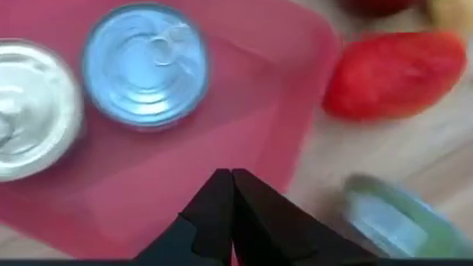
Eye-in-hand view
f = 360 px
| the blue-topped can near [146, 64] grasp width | 8.2 centimetres |
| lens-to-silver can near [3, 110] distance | 21.1 centimetres |
